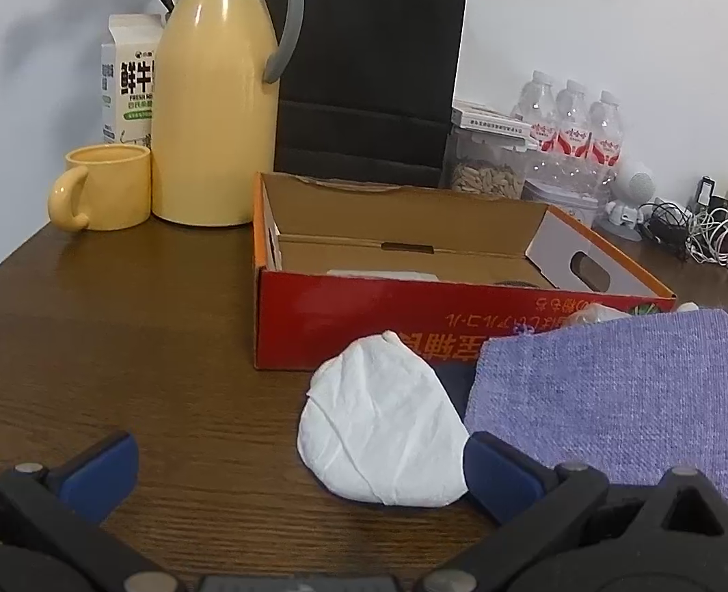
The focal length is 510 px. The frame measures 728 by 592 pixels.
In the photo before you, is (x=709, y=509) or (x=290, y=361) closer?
(x=709, y=509)

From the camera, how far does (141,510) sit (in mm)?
207

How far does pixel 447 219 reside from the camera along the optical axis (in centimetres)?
54.1

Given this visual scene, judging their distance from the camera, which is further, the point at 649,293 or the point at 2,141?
the point at 2,141

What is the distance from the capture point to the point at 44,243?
1.462ft

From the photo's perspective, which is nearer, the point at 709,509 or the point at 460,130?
the point at 709,509

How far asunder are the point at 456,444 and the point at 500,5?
0.706m

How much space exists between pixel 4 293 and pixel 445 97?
553 mm

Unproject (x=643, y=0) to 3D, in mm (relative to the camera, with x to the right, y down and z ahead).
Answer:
(497, -503, 674)

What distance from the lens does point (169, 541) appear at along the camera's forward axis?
19.5 cm

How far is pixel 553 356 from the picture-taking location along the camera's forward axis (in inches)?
9.93

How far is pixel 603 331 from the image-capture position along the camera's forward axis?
0.246 m

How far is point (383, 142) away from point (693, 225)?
59.3cm

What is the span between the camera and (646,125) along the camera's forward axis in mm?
776

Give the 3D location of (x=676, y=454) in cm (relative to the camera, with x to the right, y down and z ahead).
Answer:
(14.9, 7.2, 19.9)

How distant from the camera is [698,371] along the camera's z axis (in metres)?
0.210

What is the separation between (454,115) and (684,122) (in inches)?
20.38

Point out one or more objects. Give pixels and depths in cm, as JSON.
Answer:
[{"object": "purple knitted cloth", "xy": [605, 394], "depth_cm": 22.8}]
